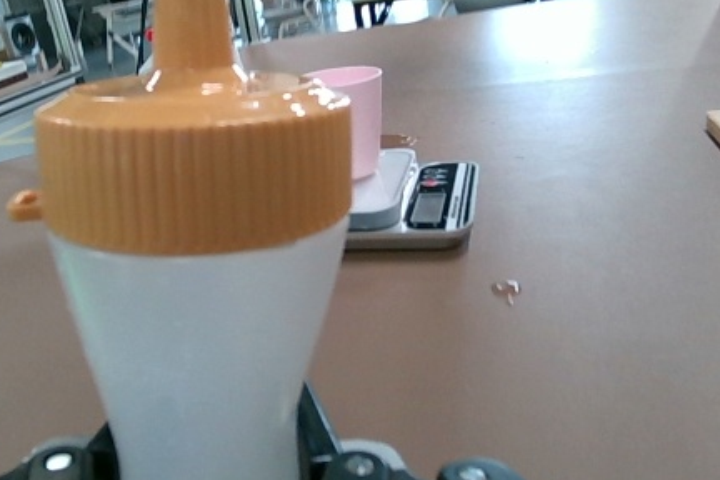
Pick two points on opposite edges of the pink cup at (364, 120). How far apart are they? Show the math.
True size ≈ 8.2 cm
Opposite edges: (341, 67), (379, 152)
Apparent size = √((379 − 341)² + (152 − 67)²) = 93 px
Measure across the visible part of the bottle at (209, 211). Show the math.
True size ≈ 4.3 cm
Opposite edges: (40, 186), (344, 231)
Apparent size = √((344 − 40)² + (231 − 186)²) = 307 px
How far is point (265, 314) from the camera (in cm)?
8.8
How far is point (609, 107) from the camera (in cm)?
71.5
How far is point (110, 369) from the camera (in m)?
0.094
